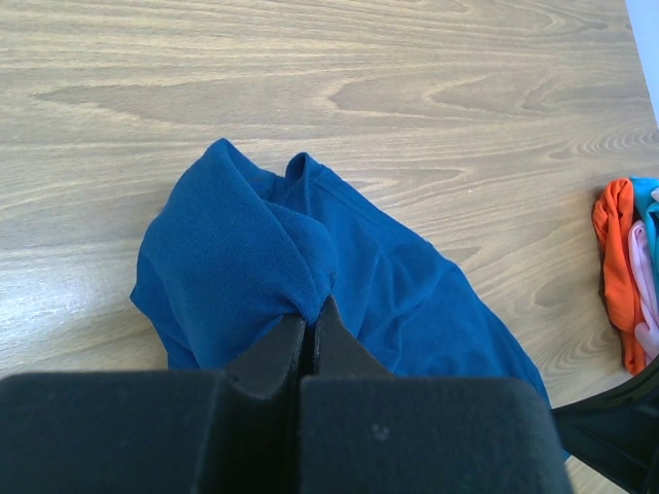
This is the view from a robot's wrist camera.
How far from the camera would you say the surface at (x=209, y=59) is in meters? I'd say 0.271 m.
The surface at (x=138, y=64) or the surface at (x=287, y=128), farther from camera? Farther: the surface at (x=287, y=128)
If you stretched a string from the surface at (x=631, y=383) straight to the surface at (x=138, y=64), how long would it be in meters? Close to 0.404 m.
